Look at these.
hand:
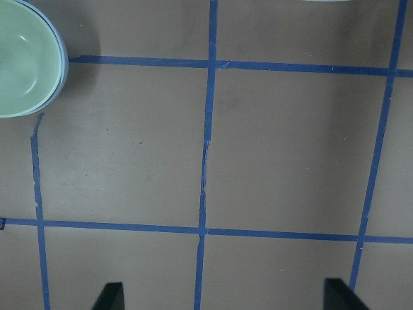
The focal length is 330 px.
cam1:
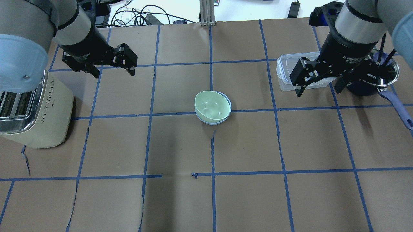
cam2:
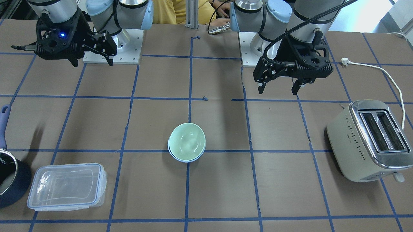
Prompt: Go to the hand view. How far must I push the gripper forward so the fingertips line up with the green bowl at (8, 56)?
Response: Around 289 mm forward.

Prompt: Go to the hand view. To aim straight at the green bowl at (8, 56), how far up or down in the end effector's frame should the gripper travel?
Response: 174 mm up in the wrist view.

